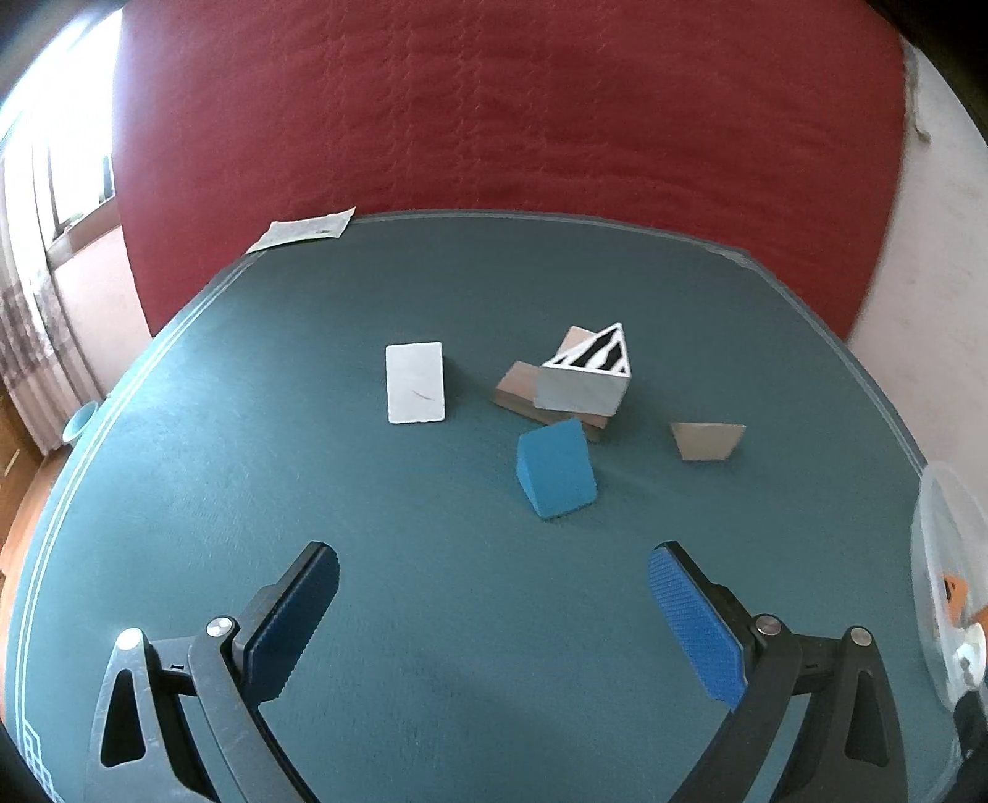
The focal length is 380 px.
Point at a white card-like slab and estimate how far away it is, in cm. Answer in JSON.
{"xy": [415, 383], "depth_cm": 22.6}
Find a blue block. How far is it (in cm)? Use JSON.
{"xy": [556, 477], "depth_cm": 18.1}
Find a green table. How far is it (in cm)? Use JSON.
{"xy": [433, 618], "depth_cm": 14.6}
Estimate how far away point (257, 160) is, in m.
0.417
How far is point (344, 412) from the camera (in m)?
0.227
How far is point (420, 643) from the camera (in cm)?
13.8
